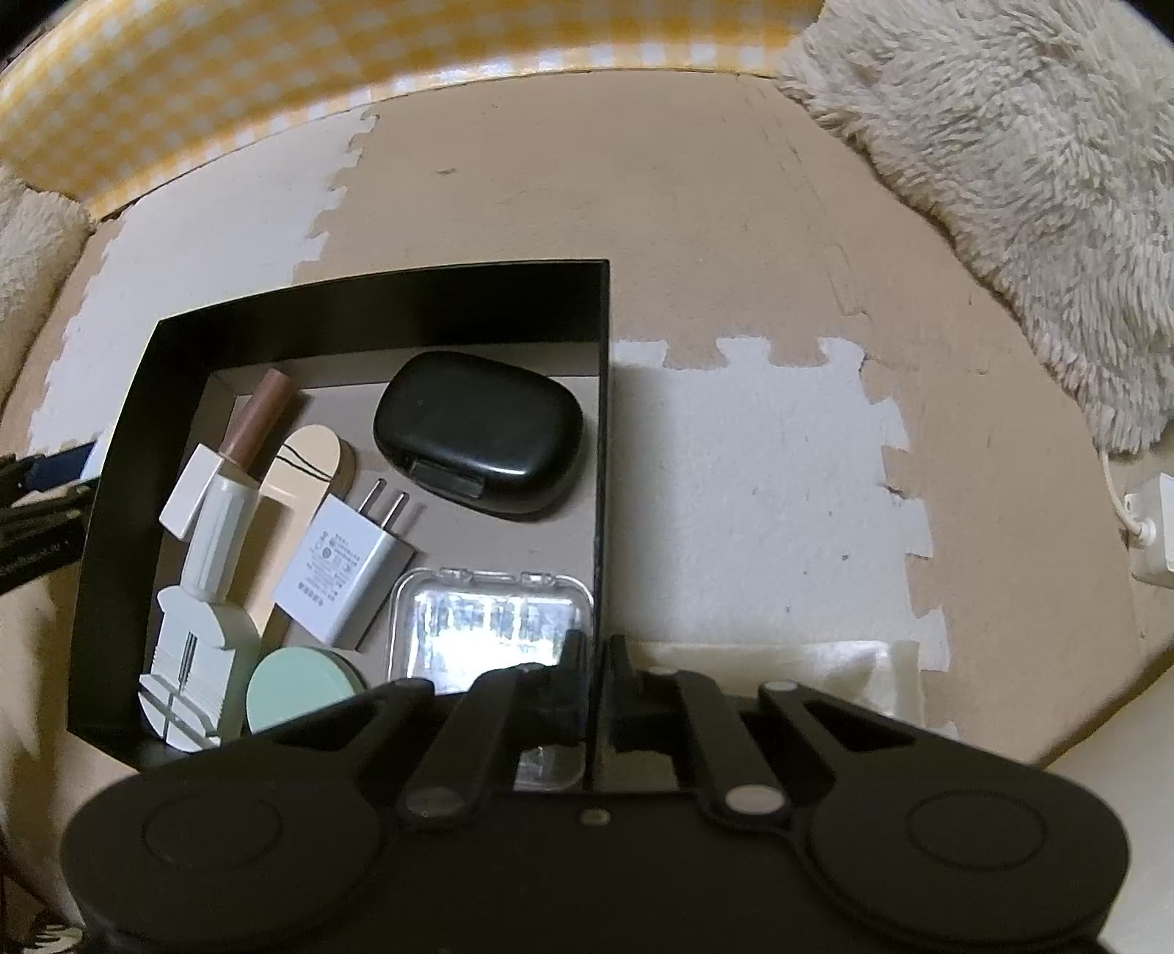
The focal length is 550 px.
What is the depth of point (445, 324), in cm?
18.5
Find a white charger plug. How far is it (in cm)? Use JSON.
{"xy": [345, 566], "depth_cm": 17.6}
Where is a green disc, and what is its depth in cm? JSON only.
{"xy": [301, 687], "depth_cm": 16.9}
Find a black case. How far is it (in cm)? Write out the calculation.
Location: (478, 434)
Edge pixels: (458, 504), (502, 363)
Span in the image = √((502 - 458)² + (504 - 363)²) = 148 px
Real span ≈ 5.4 cm
Depth = focal length · real span / span in the image = 550 · 5.4 / 148 = 20.1 cm
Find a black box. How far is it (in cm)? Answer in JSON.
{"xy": [367, 309], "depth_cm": 18.1}
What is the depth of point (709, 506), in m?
0.206
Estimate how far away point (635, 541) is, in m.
0.203
